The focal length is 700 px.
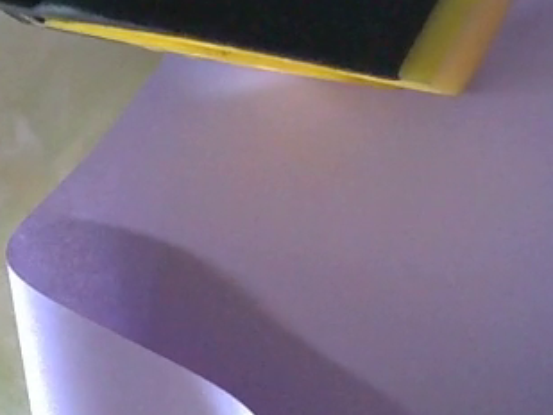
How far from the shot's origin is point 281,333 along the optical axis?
0.116 m

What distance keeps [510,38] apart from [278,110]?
41mm

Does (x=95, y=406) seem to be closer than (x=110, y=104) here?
Yes

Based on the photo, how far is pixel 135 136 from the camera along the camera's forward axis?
0.141 meters

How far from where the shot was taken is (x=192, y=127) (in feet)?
0.449

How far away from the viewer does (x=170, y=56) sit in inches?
5.67

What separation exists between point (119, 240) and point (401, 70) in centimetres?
7.3

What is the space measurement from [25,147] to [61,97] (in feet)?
0.044

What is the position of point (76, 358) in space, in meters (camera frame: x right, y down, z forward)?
(-0.036, 0.027, 0.122)

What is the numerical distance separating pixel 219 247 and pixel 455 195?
0.042 meters

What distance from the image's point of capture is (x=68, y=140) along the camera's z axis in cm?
14.7

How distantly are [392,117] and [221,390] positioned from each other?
0.055 meters

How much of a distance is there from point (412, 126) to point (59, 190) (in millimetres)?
72

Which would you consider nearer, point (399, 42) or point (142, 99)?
point (399, 42)

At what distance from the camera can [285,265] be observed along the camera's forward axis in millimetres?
120

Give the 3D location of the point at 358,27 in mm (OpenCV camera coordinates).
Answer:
(8, -18, 74)

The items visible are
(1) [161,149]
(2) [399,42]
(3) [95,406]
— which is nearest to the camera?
(2) [399,42]

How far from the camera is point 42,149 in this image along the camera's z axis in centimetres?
14.9

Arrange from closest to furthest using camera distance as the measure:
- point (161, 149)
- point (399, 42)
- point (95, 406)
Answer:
point (399, 42) → point (95, 406) → point (161, 149)

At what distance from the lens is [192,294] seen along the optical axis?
123 millimetres

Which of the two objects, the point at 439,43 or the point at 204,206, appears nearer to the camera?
the point at 439,43

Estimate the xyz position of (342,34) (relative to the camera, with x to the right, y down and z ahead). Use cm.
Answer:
(0.7, -1.7, 7.3)

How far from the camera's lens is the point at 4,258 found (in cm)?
14.5
